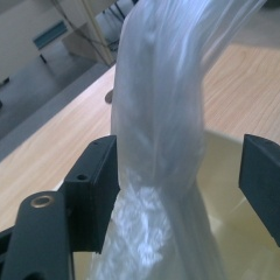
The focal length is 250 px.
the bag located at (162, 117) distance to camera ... 99 millimetres.
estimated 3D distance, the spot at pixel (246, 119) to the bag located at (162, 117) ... 282 millimetres.
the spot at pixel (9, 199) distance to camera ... 389 millimetres.
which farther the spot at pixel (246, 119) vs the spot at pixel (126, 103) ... The spot at pixel (246, 119).
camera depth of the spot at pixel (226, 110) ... 367 millimetres.
